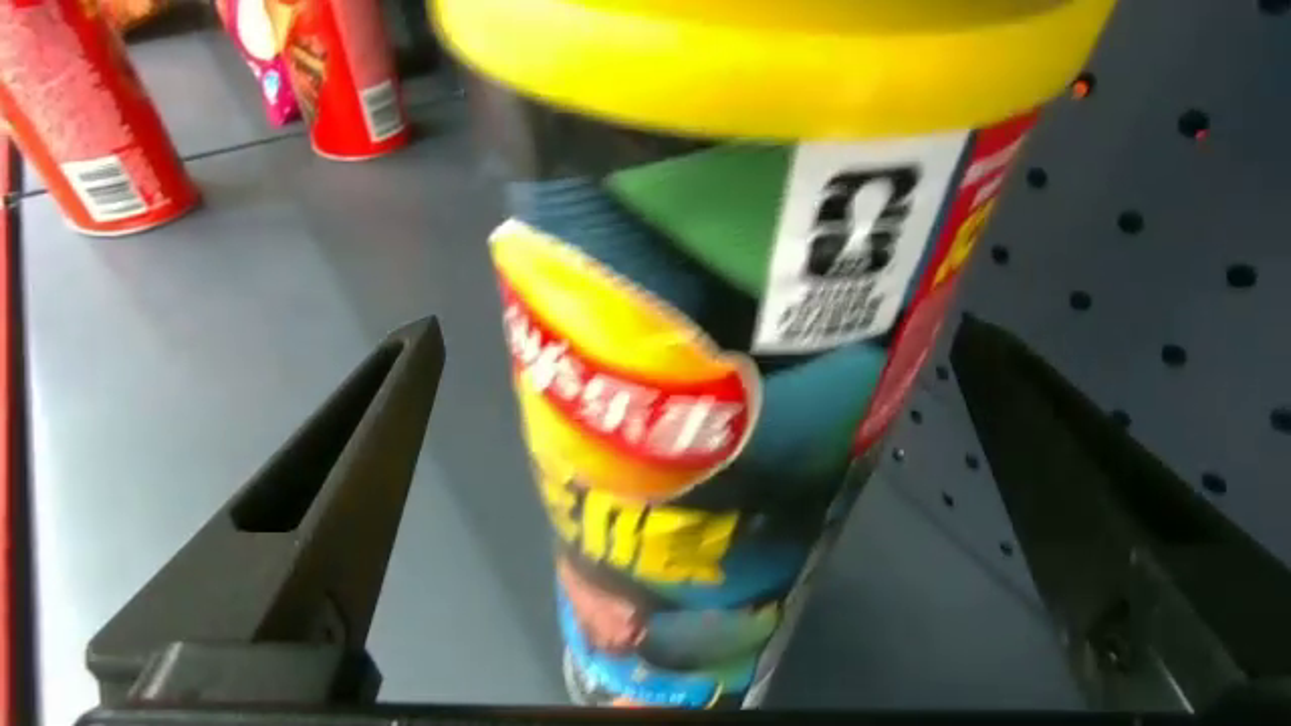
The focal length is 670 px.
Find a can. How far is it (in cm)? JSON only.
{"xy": [333, 43], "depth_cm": 37.9}
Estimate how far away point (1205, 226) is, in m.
0.167
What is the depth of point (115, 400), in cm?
28.8
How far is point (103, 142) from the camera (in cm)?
33.8
